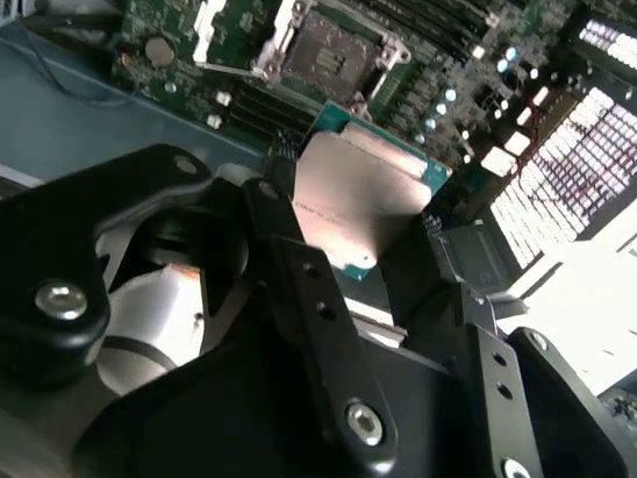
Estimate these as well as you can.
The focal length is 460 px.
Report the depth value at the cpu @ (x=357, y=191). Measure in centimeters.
14.2 centimeters

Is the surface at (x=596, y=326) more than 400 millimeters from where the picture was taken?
yes

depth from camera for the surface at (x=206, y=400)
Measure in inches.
2.5 inches

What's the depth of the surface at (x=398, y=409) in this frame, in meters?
0.077 meters

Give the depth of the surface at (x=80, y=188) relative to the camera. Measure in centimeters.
8.2 centimeters

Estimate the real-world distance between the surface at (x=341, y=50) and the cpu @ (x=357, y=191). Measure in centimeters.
22.4 centimeters

